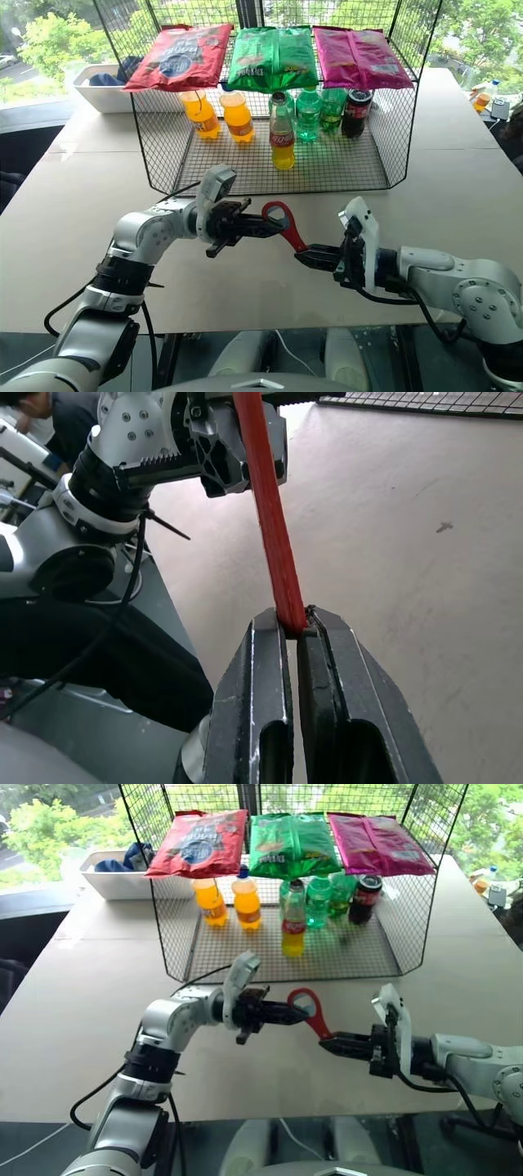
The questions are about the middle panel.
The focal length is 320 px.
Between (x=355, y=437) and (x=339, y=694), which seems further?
(x=355, y=437)

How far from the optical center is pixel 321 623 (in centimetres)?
8.1

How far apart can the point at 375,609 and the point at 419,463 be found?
120 mm

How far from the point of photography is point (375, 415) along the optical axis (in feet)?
0.966

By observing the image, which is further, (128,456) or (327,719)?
(128,456)

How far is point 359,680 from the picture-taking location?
6.5cm

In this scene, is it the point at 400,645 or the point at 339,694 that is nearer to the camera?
the point at 339,694

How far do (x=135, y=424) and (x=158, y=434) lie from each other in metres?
0.014

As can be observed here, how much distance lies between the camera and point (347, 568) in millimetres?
225

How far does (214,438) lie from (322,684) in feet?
0.348

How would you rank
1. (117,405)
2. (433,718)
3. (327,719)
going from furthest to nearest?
(117,405) → (433,718) → (327,719)

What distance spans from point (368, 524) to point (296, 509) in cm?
7.8

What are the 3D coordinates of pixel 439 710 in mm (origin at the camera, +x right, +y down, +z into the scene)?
(86, 58, 152)

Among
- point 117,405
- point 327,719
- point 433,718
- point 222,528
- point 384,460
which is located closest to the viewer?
point 327,719

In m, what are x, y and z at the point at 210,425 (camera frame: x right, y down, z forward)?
(-0.019, -0.066, 0.130)

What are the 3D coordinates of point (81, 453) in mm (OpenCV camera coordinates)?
(-120, -92, 217)

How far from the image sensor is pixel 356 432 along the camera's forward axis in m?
0.297

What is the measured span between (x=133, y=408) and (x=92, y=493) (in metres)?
0.065

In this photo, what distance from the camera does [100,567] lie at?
259 mm

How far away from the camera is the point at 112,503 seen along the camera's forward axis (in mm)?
230

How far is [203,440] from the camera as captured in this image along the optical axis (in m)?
0.134

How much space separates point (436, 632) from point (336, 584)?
7.2cm

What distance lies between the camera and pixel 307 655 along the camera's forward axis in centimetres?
7.2
